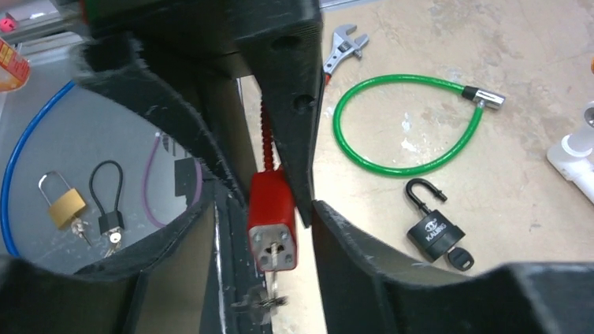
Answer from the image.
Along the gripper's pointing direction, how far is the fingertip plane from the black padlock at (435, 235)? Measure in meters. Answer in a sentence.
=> Only counting the approach direction, the black padlock at (435, 235) is forward of the fingertip plane by 0.139 m.
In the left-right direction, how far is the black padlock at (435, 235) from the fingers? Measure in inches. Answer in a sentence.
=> To line the gripper up with the black padlock at (435, 235), it needs to move 8.7 in to the right.
